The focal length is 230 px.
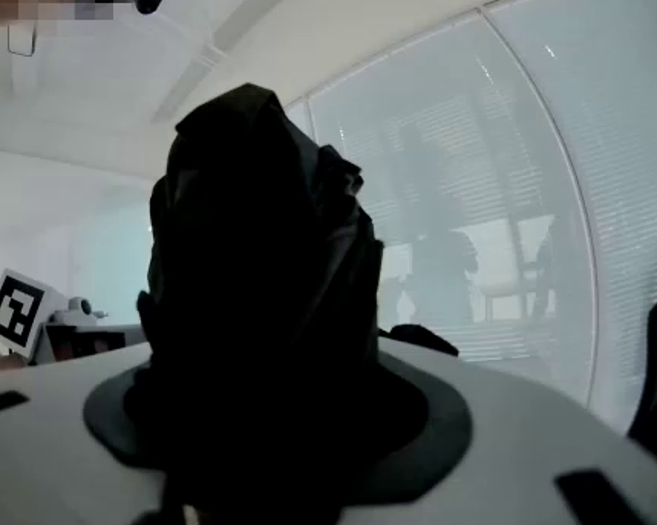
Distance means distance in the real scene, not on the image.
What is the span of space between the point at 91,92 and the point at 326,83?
7.884 feet

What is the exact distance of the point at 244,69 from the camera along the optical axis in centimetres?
146.7

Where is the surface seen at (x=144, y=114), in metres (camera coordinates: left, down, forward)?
(2.150, -1.710, 1.845)

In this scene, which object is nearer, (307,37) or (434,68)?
(434,68)

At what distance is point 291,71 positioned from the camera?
123.3 cm

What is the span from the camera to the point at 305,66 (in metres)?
1.173

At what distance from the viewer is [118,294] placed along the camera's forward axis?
1795 mm

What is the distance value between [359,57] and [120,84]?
234.8 cm

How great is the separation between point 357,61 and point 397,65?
0.782 feet

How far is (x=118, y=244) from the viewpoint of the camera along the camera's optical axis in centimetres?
182.6

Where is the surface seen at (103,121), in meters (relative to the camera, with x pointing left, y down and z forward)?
(2.503, -1.506, 1.541)

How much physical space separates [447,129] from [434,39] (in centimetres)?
50.8

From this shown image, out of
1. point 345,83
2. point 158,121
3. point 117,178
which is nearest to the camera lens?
point 345,83

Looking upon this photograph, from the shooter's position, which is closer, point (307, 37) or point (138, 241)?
point (307, 37)

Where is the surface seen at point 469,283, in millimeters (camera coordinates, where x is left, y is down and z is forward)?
(-555, 97, 877)

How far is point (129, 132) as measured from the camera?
1873mm

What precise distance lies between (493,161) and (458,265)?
1.415 feet

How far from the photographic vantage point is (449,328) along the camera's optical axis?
0.925 meters

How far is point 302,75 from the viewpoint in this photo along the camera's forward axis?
1194 millimetres

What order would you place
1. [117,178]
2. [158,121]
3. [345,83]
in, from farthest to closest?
1. [158,121]
2. [117,178]
3. [345,83]

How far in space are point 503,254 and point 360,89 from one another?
103.3 cm

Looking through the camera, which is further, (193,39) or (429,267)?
(193,39)

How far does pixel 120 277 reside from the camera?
1.816m
